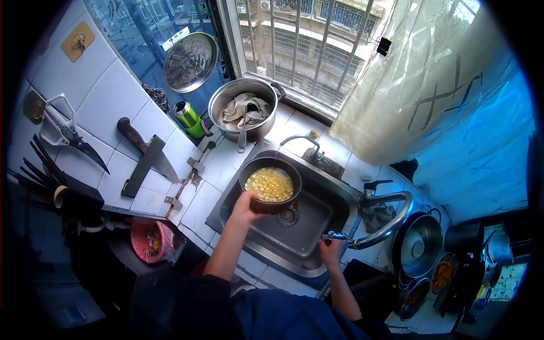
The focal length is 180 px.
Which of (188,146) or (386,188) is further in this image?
(386,188)

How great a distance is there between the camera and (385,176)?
0.65m

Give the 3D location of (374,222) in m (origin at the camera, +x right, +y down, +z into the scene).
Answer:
(0.363, 0.173, 0.550)

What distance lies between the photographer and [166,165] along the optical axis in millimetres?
492

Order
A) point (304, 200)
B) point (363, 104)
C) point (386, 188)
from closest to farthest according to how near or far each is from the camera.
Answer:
point (363, 104) < point (386, 188) < point (304, 200)

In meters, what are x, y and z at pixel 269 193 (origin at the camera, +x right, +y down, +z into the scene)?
(-0.020, 0.063, 0.609)

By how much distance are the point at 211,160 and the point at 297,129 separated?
1.224 feet

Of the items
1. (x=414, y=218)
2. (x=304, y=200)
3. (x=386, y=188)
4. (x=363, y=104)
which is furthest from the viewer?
(x=304, y=200)

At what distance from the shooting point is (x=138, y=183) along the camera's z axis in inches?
15.83

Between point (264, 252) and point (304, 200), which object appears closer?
point (264, 252)

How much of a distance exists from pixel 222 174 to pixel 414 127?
665mm

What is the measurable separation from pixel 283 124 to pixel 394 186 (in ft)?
1.85

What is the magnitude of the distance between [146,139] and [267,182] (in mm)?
423

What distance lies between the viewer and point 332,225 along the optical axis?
80.4 centimetres

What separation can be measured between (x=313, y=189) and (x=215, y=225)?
1.571 feet

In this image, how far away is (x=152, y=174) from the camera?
17.67 inches

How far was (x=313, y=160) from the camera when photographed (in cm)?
64.9

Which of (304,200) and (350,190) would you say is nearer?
(350,190)

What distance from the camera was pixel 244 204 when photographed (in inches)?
17.78

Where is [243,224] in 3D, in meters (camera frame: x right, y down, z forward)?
(-0.081, 0.128, 0.435)

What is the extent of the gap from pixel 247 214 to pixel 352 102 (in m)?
0.42

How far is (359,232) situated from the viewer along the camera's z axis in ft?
1.91

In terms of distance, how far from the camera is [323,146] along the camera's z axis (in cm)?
68.4
